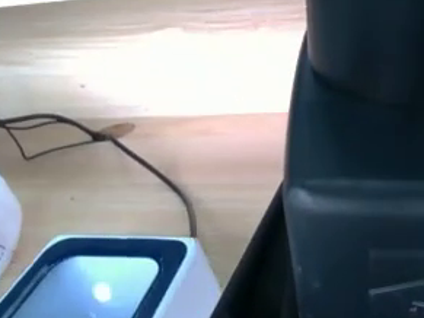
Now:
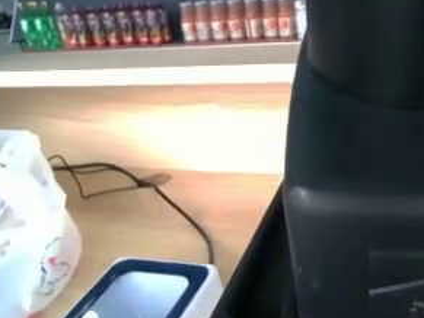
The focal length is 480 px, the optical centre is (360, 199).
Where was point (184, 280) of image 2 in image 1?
[151, 263]
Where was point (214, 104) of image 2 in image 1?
[178, 28]
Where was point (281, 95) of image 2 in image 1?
[265, 12]
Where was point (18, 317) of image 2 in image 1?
out of view
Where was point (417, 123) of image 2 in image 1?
on the gripper
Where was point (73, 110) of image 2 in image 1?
[0, 51]
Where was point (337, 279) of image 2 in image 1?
on the gripper
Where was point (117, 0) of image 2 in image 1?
out of view
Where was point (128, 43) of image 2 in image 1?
out of view
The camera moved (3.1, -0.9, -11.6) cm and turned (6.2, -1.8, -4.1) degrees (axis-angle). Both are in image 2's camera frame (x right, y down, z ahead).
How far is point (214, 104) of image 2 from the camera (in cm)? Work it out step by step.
Match in image 1: (178, 28)
Lens distortion: small
Corrected for the turn = (178, 28) rotated by (-6.2, 1.8, 4.1) degrees = (211, 75)
Shift in y = 75 - 104 = -29 px
Pixels from centre = 75 - 199 = -124 px
Depth = (focal length · move down - pixels from centre · move ahead) / shift = (480 · (-0.9) - (-124) · (-11.6)) / (-29) = (-432 - 1438.4) / (-29) = -1870.4 / (-29) = 64.5 cm
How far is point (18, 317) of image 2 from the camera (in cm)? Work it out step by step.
Match in image 1: out of view, so can't triangulate
Estimated depth ≈ 40.4 cm
